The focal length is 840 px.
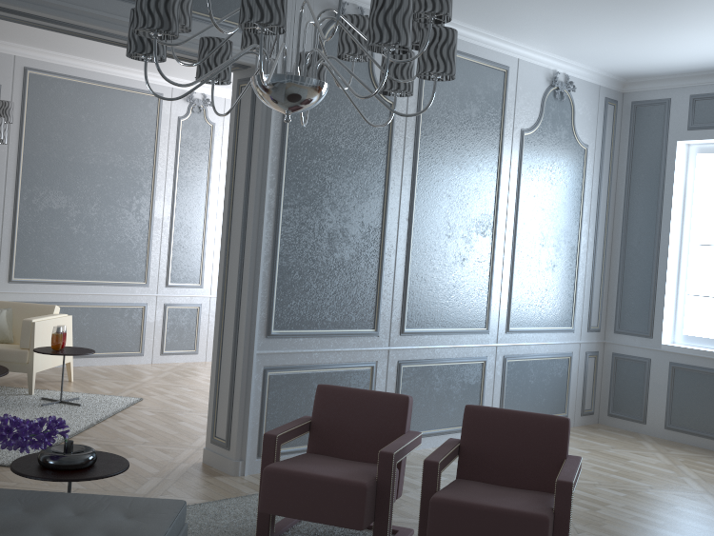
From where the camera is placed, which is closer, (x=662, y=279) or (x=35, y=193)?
(x=662, y=279)

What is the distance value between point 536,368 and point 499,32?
2.42m

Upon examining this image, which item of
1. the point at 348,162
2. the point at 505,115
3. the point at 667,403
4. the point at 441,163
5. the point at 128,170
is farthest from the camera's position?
the point at 128,170

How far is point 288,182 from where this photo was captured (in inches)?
182

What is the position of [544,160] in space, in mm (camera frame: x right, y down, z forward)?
(1358, -781, 6078)

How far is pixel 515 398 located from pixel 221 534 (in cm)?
297

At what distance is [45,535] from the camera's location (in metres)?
2.50

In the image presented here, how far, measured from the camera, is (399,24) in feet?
7.02

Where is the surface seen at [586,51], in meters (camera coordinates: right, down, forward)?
(1.60, -1.51, 5.81)

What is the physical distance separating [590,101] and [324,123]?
8.59ft

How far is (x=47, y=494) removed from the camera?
2.85m

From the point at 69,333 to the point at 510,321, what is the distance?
3531 mm

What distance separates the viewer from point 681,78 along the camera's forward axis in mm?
6285

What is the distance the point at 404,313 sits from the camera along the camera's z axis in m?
5.25

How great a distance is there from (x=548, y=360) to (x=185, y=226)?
3.88 metres

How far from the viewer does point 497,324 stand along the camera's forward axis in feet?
19.2

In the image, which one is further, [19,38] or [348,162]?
[19,38]

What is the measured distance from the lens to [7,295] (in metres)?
7.26

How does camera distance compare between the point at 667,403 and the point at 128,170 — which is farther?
the point at 128,170

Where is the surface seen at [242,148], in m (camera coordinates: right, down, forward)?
(-0.63, -0.65, 4.62)

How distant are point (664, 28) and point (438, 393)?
269 cm

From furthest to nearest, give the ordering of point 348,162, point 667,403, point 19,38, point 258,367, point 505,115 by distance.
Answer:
1. point 19,38
2. point 667,403
3. point 505,115
4. point 348,162
5. point 258,367

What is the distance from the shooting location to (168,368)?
7948 mm
